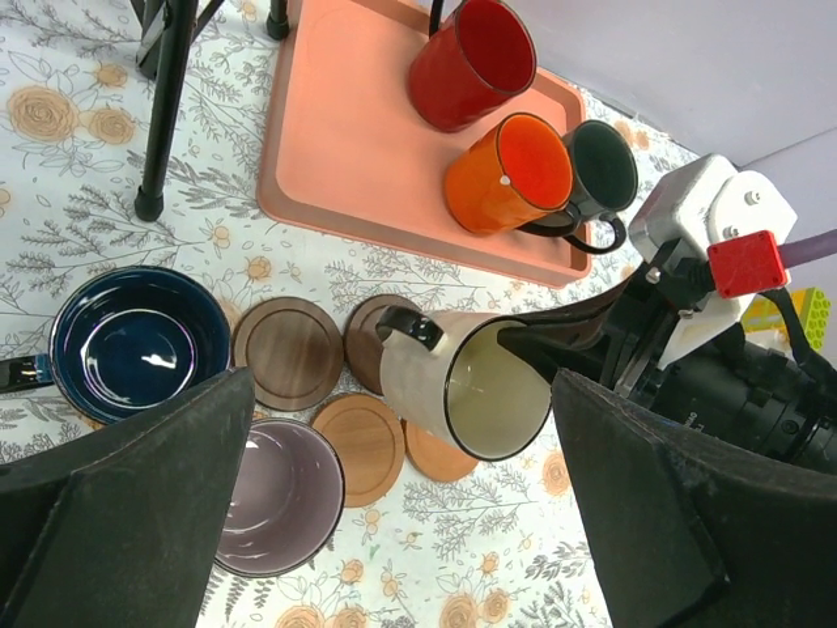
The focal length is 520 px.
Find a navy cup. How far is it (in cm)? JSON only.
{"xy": [140, 334], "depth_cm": 34.1}
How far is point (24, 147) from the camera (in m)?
0.34
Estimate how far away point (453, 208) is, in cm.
48.0
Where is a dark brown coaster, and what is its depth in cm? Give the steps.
Position in the image: (289, 340)
Edge pixels: (261, 304), (319, 400)
Size in the image = √((319 - 261)² + (400 - 304)²) = 112 px
True size ≈ 8.8 cm
Distance from the camera = focal length · true size / size in the image = 520 · 8.8 / 112 = 40.9 cm
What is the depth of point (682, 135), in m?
0.76
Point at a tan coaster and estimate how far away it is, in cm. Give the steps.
Position in the image: (361, 428)
Edge pixels: (344, 396), (385, 493)
Size in the image = √((385 - 344)² + (493 - 396)²) = 105 px
True size ≈ 8.8 cm
Distance from the camera = focal length · true size / size in the image = 520 · 8.8 / 105 = 43.6 cm
